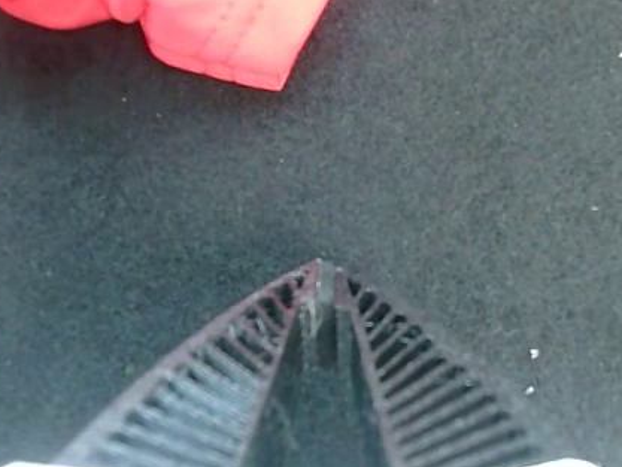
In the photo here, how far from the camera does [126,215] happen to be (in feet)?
0.57

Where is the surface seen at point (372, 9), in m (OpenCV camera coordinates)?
(0.015, -0.057, 0.168)

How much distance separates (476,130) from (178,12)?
7.4 centimetres

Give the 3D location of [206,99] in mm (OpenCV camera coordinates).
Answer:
(-27, -34, 174)

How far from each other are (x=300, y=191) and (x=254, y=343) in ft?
0.20

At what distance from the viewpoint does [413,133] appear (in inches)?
6.47

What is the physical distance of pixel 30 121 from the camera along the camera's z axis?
18.2 centimetres

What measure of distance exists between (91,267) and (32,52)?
60 mm

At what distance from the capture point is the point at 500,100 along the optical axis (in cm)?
16.1

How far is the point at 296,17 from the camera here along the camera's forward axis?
0.489 ft

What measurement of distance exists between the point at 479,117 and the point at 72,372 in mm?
118

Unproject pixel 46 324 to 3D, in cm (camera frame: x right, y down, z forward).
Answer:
(-6.5, 2.2, 17.7)

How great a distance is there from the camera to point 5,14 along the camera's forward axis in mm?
187

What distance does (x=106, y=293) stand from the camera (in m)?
0.17

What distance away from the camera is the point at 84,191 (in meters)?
0.18

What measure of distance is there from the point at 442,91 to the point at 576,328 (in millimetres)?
65

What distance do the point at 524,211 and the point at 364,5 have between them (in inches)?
2.60

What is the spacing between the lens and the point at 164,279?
17.2 centimetres
